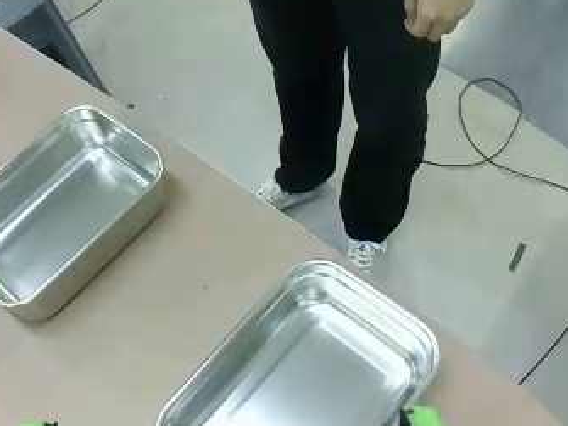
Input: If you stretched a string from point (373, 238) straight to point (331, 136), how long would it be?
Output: 0.9 feet
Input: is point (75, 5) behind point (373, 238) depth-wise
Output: yes
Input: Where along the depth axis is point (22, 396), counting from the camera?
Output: 1.5 feet
